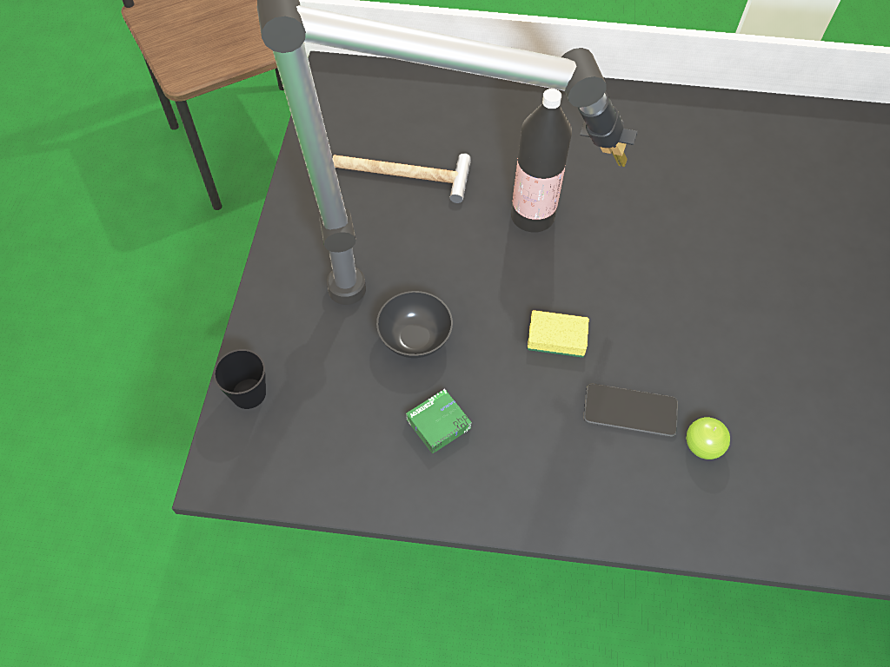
camera-to-spot at pixel [474, 63] distance (m):
1.06
distance from camera to the bottle at [541, 164] (m):
1.44
the spot at pixel [570, 39] depth beyond the phone at [631, 410] (m):
0.36
